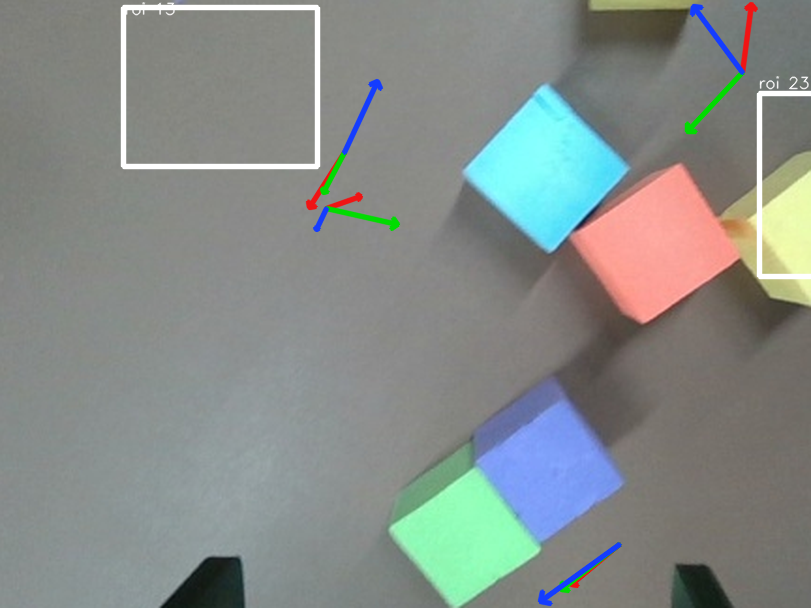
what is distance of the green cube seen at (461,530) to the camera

393 mm

